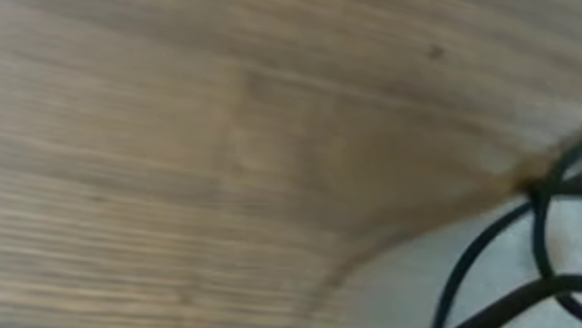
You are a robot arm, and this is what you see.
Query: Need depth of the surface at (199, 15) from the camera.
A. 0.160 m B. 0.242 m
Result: B
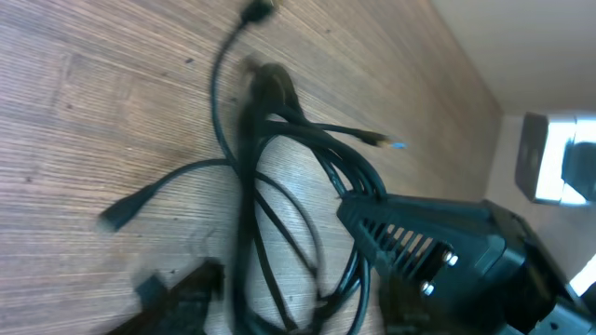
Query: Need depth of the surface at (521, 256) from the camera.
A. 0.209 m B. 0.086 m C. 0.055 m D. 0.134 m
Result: D
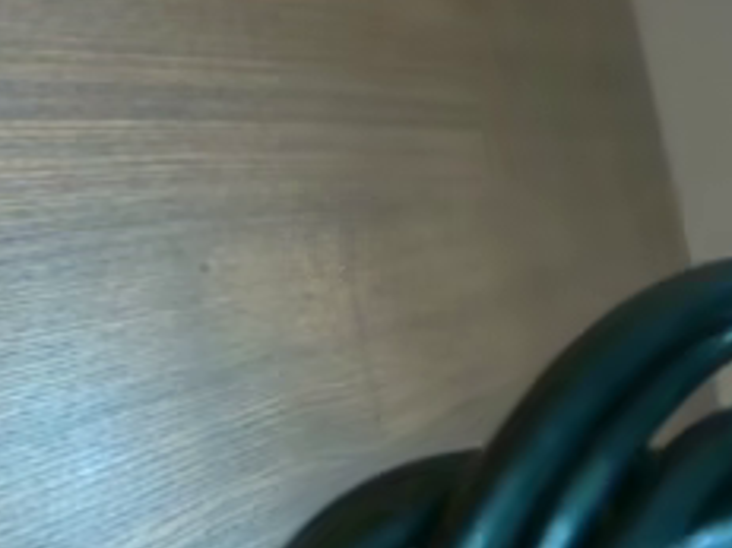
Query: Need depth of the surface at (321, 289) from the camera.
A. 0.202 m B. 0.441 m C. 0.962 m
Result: B
